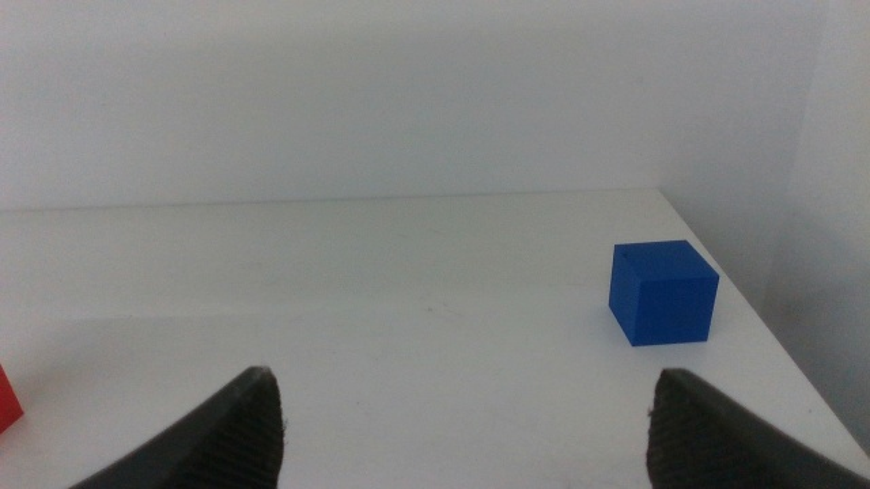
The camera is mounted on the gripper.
Operator: In the direction the fingers point, how far is the blue cube at pixel (x=664, y=291) ahead of the jaws? Give it in centimeters. Roughly is fine.
Robot: 25cm
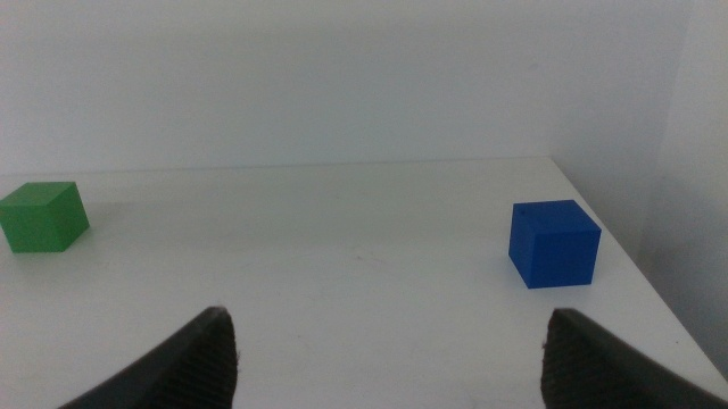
Operator: In the direction the fingers point, how far is the blue cube at pixel (x=555, y=241) ahead of the jaws? Give it in centimeters. Roughly is fine.
Robot: 25cm
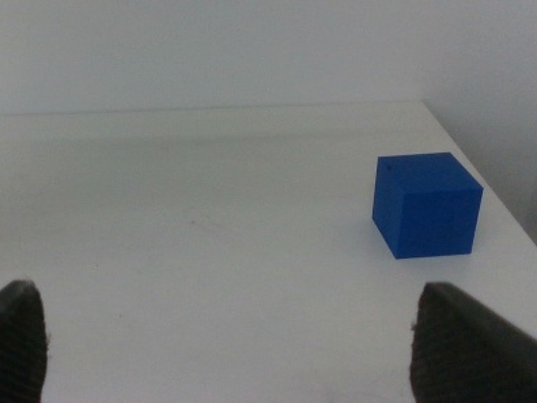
Operator: In the direction the fingers point, how far is the blue cube at pixel (x=426, y=204) ahead of the jaws? Give it in centimeters. Roughly is fine.
Robot: 25cm
